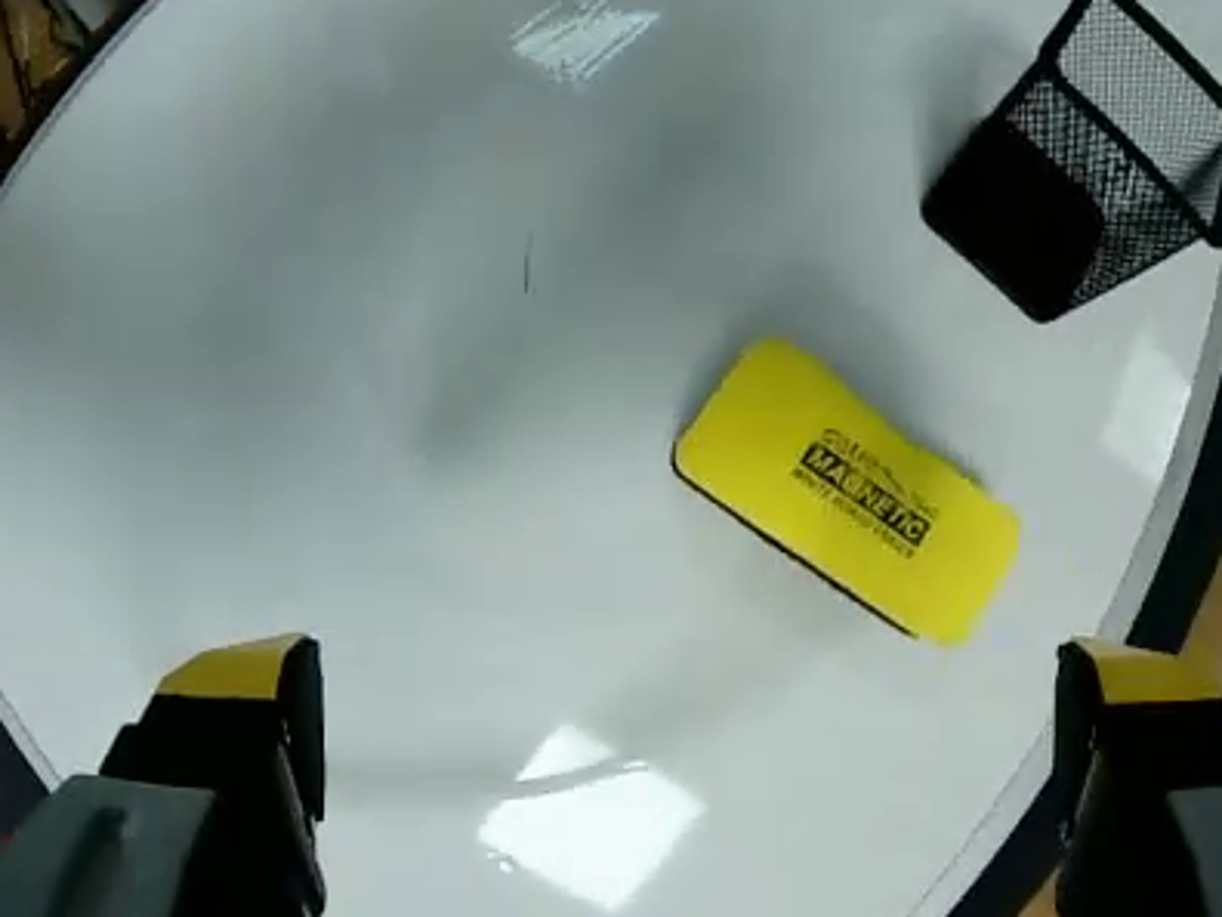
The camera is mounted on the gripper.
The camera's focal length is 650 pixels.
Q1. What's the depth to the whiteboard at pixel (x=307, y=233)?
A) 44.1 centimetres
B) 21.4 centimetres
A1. B)

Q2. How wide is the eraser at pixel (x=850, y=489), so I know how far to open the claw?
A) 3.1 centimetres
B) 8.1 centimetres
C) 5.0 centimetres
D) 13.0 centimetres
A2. C)

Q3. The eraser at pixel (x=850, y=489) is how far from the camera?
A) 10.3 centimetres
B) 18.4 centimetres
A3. B)

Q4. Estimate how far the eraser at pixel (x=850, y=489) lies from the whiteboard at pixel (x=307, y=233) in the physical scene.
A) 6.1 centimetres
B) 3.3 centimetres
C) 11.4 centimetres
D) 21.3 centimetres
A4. D)

